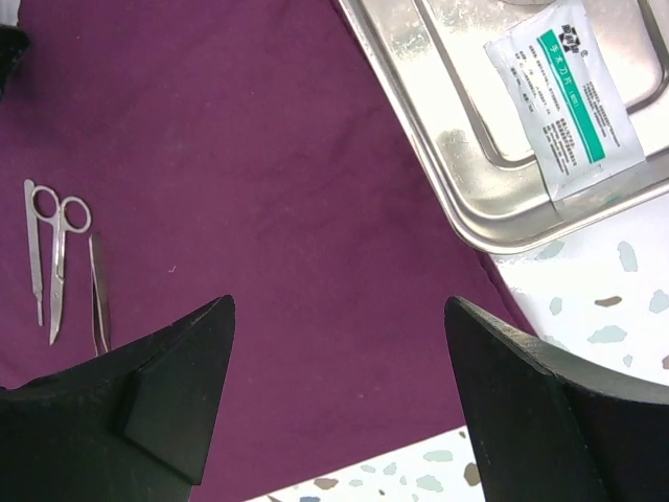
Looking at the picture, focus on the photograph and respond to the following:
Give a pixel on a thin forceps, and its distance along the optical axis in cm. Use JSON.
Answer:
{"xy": [97, 293], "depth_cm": 32.3}

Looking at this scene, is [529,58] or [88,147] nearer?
[529,58]

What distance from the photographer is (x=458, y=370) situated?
0.437ft

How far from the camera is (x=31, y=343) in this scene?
358 millimetres

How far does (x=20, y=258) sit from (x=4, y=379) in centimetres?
13.1

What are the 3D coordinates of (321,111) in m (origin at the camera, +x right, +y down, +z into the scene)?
(-0.013, -0.087, 0.244)

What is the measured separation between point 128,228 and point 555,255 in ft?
0.95

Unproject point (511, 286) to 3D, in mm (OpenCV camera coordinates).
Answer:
(103, 17, 250)

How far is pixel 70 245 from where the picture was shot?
1.044ft

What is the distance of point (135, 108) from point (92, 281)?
14.2 cm

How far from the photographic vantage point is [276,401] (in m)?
0.31

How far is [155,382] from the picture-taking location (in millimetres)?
86

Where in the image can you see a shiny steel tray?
[439,157]

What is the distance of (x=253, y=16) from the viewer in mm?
237

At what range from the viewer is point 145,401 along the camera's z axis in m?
0.08

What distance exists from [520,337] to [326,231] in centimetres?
17.6

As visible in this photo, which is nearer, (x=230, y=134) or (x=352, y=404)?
(x=230, y=134)

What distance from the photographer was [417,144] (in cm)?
19.9

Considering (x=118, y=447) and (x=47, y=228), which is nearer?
(x=118, y=447)
